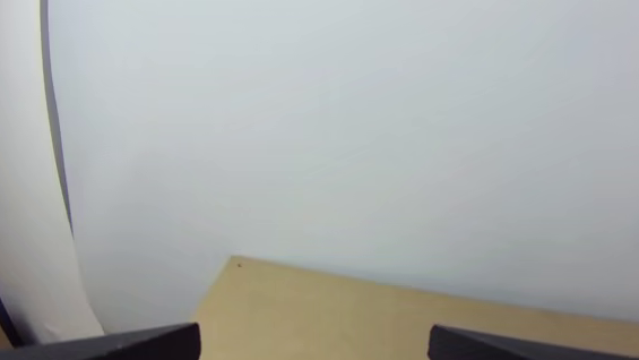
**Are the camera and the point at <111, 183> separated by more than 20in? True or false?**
True

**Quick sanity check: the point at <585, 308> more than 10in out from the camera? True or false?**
True

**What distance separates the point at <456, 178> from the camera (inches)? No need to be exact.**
I'd say 22in.

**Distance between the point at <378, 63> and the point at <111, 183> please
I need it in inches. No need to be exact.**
Around 21in.

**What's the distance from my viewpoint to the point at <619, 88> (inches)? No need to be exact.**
Looks like 18in.

